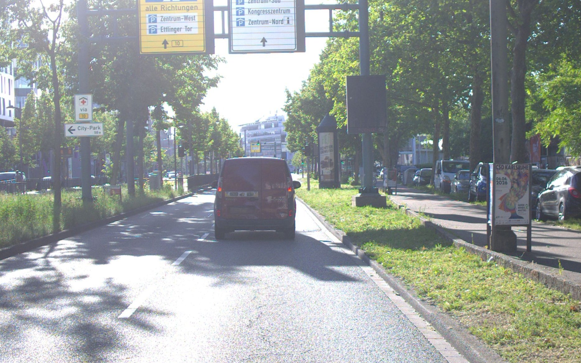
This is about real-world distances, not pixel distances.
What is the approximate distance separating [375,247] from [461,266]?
396cm

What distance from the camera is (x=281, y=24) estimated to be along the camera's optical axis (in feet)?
115

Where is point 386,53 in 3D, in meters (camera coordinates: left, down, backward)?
(-3.76, -4.98, -41.86)

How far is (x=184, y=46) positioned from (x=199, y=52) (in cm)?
54

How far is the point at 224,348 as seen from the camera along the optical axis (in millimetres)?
9085

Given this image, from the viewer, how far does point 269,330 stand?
10.2 metres

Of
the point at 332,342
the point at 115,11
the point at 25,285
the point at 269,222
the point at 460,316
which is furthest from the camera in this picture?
the point at 115,11

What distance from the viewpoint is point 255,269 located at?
53.3 ft

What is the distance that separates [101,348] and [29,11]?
68.9 feet

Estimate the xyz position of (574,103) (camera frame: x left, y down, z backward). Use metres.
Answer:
(-18.54, -5.07, -69.72)

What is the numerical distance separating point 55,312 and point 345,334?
3449mm

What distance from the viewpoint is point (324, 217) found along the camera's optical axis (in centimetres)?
3426

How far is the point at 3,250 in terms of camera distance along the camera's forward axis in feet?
59.6

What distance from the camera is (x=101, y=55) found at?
119 feet

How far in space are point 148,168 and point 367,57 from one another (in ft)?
41.2

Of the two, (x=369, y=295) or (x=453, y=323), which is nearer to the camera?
(x=453, y=323)

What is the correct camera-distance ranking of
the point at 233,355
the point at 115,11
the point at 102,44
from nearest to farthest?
the point at 233,355
the point at 102,44
the point at 115,11

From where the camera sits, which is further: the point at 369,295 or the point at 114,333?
the point at 369,295

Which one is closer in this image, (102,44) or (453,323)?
(453,323)

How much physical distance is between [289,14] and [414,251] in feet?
61.4

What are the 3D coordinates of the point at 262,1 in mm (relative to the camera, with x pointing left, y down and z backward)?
(929, -5902, -35148)

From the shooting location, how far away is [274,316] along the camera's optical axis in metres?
11.1

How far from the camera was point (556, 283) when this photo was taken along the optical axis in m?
11.2
